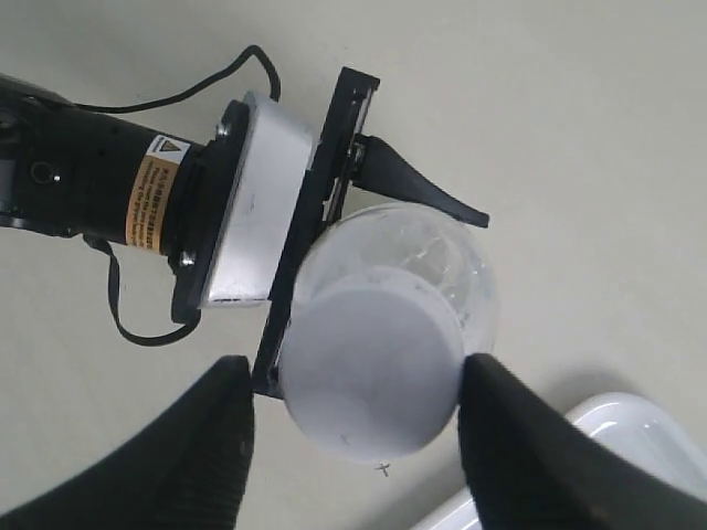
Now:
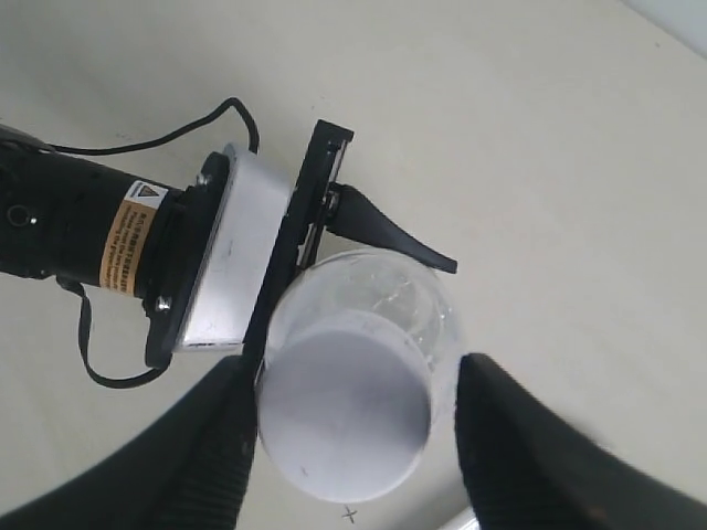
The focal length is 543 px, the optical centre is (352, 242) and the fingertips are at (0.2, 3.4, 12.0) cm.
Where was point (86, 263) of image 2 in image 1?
[112, 220]
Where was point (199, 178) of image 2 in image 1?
[218, 128]
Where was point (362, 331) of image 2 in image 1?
[390, 288]
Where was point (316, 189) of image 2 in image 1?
[341, 141]
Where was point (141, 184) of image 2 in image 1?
[163, 139]
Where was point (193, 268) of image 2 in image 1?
[216, 224]
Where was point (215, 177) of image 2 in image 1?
[235, 126]
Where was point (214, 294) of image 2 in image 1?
[238, 249]
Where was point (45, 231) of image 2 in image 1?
[69, 188]
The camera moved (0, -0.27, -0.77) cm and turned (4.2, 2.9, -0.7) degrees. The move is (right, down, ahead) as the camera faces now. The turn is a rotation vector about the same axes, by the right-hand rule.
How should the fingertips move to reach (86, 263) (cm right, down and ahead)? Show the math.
Same point in image 1: (112, 220)
Lens distortion: small
Corrected for the turn = (112, 220) rotated by (-4.2, -2.9, 0.7) degrees = (79, 257)
Disparity in x = 79 - 86 = -7 px, too small to triangulate
Depth ≈ 24.1 cm
Right of the camera = (x - centre x) × depth / focal length = (86 - 352) × 24.1 / 543 = -11.8 cm
Down from the camera = (y - centre y) × depth / focal length = (263 - 242) × 24.1 / 543 = 0.9 cm
From the fingertips = (right, down, depth) - fingertips = (-11.8, 0.9, 24.1) - (0.2, 3.4, 12.0) = (-12.0, -2.5, 12.1) cm
If I closed now, would that point be between the fingertips? no
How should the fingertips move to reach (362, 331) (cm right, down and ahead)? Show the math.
Same point in image 1: (390, 288)
Lens distortion: small
Corrected for the turn = (390, 288) rotated by (-4.2, -2.9, 0.7) degrees = (362, 329)
Disparity in y = 329 - 331 = -2 px, too small to triangulate
Depth ≈ 12.5 cm
Right of the camera = (x - centre x) × depth / focal length = (362 - 352) × 12.5 / 543 = 0.2 cm
Down from the camera = (y - centre y) × depth / focal length = (331 - 242) × 12.5 / 543 = 2.0 cm
From the fingertips = (right, down, depth) - fingertips = (0.2, 2.0, 12.5) - (0.2, 3.4, 12.0) = (0.0, -1.4, 0.5) cm
If I closed now, would that point be between the fingertips? maybe
